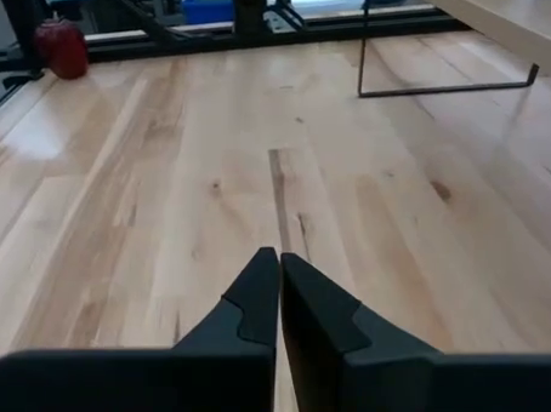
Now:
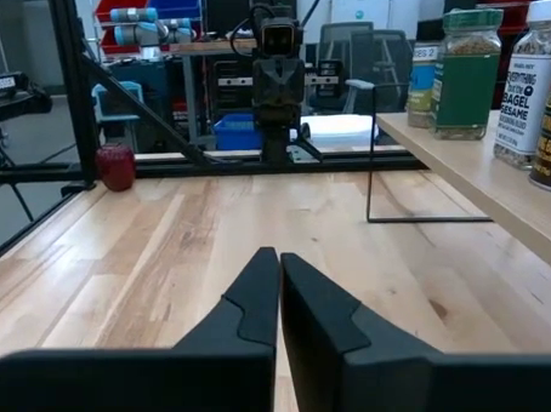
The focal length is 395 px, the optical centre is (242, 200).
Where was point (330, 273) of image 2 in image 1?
[318, 157]
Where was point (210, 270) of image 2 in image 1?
[180, 163]
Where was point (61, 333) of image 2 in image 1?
[11, 248]
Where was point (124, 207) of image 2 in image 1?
[78, 97]
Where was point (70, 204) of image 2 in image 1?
[15, 97]
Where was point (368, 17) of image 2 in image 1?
out of view
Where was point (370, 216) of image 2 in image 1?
[362, 90]
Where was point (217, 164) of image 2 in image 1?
[184, 40]
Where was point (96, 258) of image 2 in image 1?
[48, 158]
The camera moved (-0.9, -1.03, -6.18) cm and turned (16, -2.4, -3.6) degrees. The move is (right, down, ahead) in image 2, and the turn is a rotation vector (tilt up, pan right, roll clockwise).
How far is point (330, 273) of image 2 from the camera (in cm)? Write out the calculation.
In image 1: (318, 157)
Lens distortion: small
Corrected for the turn = (318, 157) rotated by (-16, 2.4, 3.6) degrees = (335, 274)
Shift in x = 335 - 330 = 5 px, too small to triangulate
Depth by eye ≈ 43.4 cm
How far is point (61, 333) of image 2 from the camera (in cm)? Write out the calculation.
In image 1: (11, 248)
Lens distortion: small
Corrected for the turn = (11, 248) rotated by (-16, 2.4, 3.6) degrees = (11, 349)
Shift in x = 11 - 61 = -50 px
Pixels from centre = 11 - 242 = -231 px
Depth = (focal length × move right - pixels from centre × move ahead) / shift = (395 × (-0.9) - (-231) × (-6.18)) / (-50) = (-355.5 - 1427.58) / (-50) = -1783.08 / (-50) = 35.7 cm
